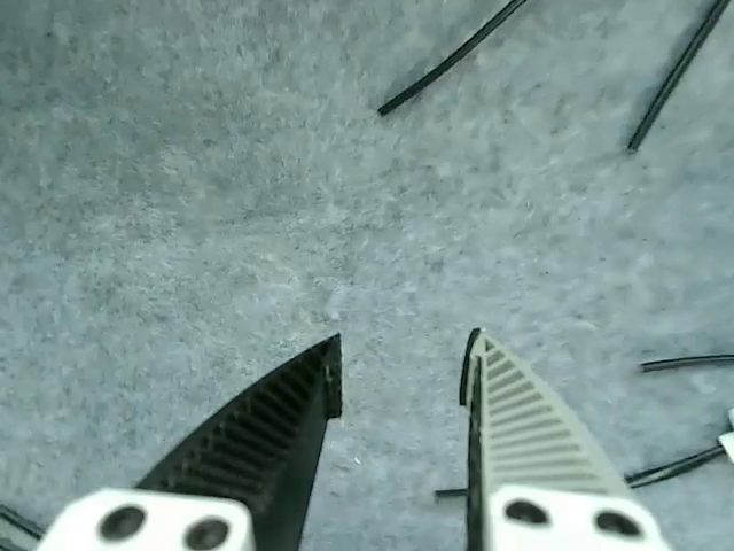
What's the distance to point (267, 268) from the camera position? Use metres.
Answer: Around 0.211 m
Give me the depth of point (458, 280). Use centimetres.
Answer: Around 20.4 cm
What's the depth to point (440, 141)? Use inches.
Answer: Around 7.5 in
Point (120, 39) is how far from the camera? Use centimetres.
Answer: Around 19.0 cm
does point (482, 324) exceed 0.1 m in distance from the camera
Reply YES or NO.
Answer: YES
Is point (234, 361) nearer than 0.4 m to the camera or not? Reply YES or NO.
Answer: YES
